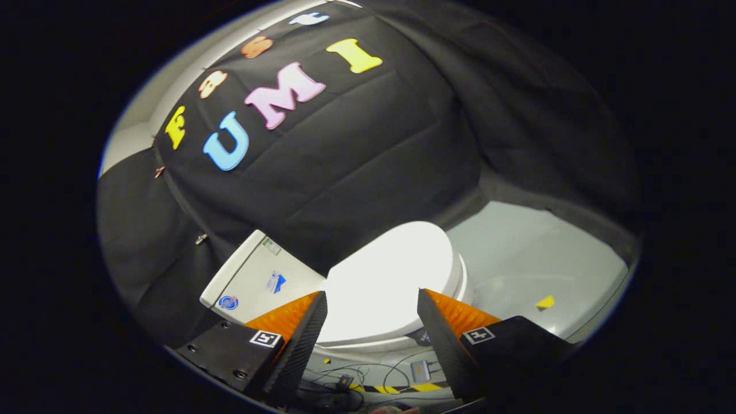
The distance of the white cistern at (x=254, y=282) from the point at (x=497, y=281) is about 78.7 cm.
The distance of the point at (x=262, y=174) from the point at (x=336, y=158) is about 38.7 cm.
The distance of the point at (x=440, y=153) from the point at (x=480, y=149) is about 25.3 cm.
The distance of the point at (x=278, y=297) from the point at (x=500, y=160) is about 111.2 cm.
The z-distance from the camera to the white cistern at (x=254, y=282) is 39.1 cm.
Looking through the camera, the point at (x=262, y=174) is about 79.9 cm away.
